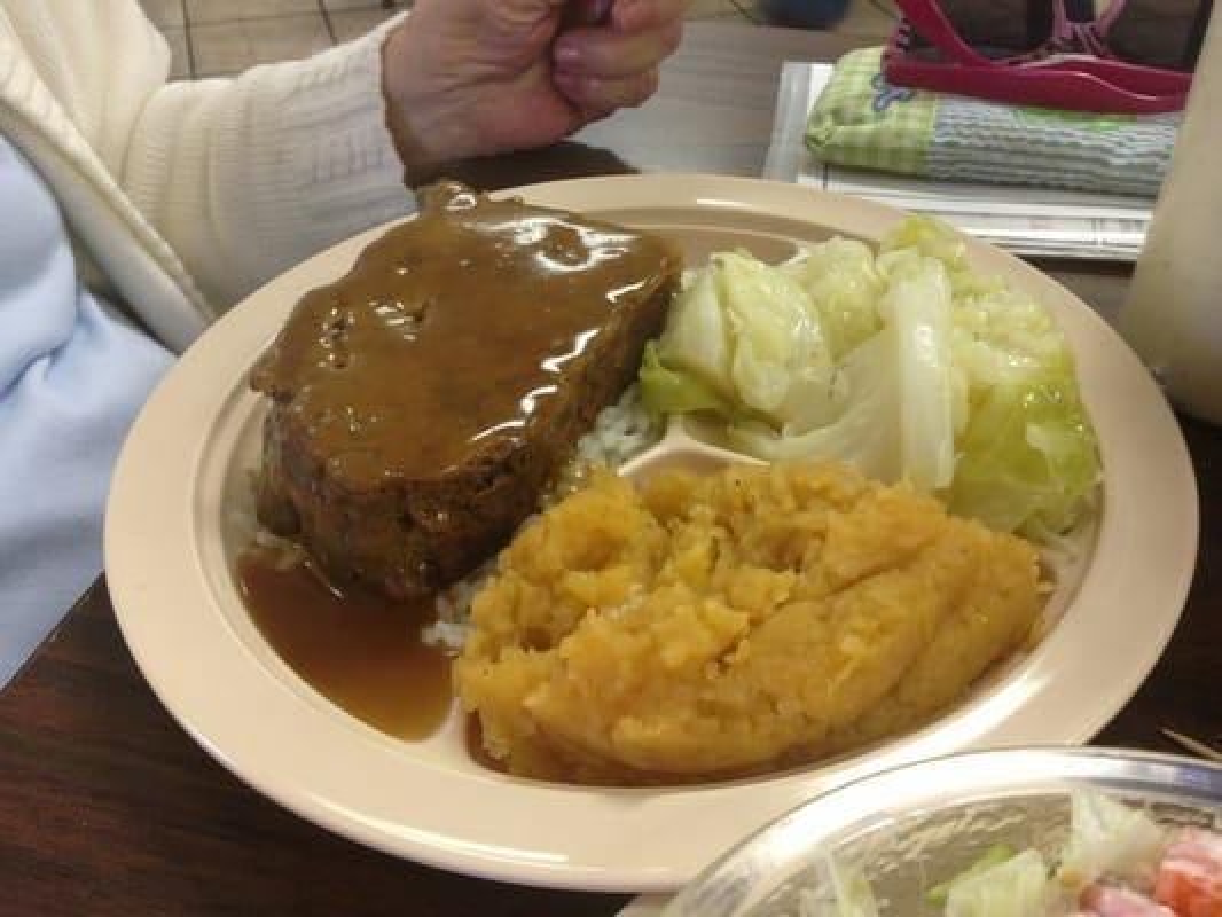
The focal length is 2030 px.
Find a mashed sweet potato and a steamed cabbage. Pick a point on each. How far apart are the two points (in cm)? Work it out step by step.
Mashed sweet potato: pixel (734, 622), depth ≈ 44.5 cm
Steamed cabbage: pixel (886, 374), depth ≈ 52.7 cm
Gap in the image plane ≈ 7.3 cm
Depth gap = 52.7 − 44.5 = 8.2 cm
Total distance = √(gap in the image plane² + depth gap²) = √(7.3² + 8.2²) = 11.0 cm
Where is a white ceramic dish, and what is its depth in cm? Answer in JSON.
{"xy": [537, 817], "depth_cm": 43.4}
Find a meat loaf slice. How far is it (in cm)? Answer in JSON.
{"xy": [448, 381], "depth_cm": 51.2}
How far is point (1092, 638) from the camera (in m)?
0.462
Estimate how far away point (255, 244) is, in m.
0.678
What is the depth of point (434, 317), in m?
0.530
